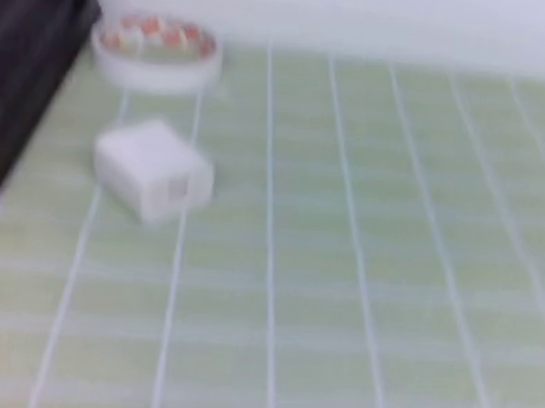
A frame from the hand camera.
In camera coordinates, the small white cube at pixel (144, 162) has a depth of 18 in.
